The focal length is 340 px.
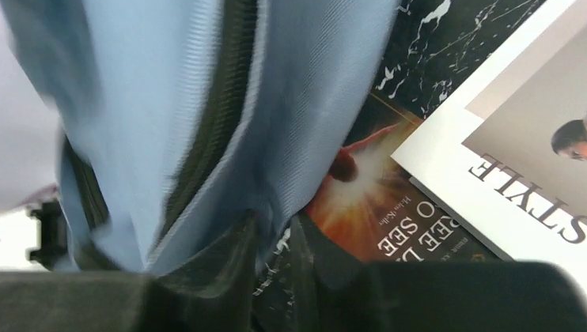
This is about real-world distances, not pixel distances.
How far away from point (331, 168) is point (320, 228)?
0.214m

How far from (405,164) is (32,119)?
61.9cm

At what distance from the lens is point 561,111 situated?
20.0cm

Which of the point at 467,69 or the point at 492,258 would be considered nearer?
the point at 492,258

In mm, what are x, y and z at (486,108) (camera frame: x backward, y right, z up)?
(-224, 123, 37)

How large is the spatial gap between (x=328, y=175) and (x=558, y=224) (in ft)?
0.596

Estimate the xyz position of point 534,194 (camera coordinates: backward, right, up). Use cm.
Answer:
(-19.0, 13.0, -1.5)

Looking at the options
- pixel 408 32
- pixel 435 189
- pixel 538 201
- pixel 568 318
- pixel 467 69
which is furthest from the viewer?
pixel 408 32

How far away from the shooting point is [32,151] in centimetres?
59.5

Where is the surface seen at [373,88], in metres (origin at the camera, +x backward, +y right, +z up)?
(-0.333, 0.076, 0.074)

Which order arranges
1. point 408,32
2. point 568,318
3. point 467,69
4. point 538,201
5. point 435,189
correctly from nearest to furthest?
point 568,318, point 538,201, point 435,189, point 467,69, point 408,32

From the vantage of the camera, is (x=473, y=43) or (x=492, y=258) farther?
(x=473, y=43)

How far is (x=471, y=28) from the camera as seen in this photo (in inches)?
11.99

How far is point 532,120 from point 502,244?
77mm

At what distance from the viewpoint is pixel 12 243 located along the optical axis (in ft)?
1.062

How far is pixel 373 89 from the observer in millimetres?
333

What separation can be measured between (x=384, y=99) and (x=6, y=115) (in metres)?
0.592

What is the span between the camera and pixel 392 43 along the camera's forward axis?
0.342m

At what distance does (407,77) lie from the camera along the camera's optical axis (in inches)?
12.83

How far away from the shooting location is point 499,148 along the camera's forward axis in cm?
20.9

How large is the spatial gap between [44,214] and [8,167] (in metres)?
0.352

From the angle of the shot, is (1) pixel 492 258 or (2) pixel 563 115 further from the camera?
(1) pixel 492 258

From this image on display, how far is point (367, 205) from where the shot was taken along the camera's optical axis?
0.295m
